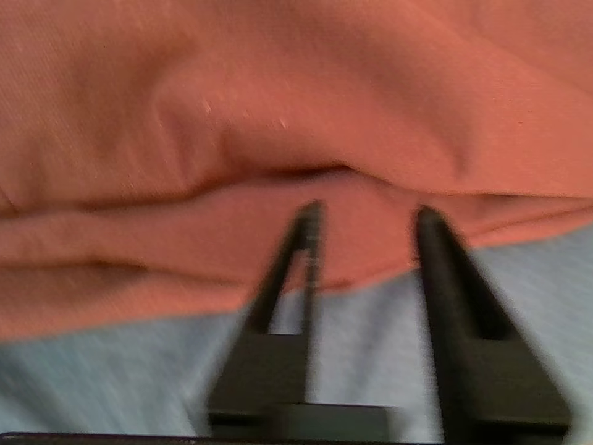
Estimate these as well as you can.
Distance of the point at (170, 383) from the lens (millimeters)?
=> ~178 mm
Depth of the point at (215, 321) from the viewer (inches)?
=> ~7.2 in
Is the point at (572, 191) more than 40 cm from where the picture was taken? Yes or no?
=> No
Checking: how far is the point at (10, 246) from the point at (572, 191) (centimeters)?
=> ~23.5 cm
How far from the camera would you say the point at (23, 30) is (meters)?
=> ~0.126 m
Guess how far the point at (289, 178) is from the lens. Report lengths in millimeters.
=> ~166 mm
